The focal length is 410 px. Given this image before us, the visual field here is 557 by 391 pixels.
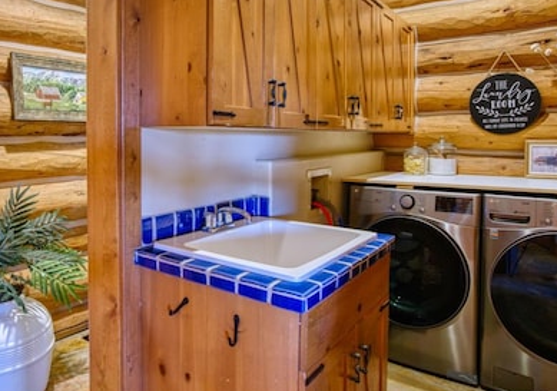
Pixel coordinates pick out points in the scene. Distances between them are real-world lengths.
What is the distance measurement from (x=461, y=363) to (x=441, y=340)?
0.46ft

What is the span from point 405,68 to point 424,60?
0.26m

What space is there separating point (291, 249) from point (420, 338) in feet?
3.92

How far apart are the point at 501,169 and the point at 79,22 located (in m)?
2.95

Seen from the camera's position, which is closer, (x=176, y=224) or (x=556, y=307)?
(x=176, y=224)

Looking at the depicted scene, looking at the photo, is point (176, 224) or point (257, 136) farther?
point (257, 136)

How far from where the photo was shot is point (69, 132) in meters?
2.49

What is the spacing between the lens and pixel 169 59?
49.8 inches

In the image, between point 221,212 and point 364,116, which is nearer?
point 221,212

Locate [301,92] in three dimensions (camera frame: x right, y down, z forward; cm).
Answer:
(8, -42, 164)

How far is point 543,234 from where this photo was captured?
7.25ft

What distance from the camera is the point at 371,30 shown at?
232cm

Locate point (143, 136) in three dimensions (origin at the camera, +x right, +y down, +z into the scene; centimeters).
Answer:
(-49, -21, 142)

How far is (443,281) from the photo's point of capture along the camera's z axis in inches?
96.1

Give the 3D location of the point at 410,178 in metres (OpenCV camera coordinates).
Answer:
(0.80, -0.12, 2.73)

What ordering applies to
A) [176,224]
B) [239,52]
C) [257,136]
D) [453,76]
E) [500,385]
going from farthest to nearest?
1. [453,76]
2. [500,385]
3. [257,136]
4. [176,224]
5. [239,52]

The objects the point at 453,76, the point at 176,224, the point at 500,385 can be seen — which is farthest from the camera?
the point at 453,76

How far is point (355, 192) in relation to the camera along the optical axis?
2602mm

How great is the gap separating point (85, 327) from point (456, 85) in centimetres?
307

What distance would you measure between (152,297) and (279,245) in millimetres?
625

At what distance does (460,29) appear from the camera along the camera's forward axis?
9.66 ft

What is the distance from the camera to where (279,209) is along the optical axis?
207cm

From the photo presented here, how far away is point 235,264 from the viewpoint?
4.20 feet
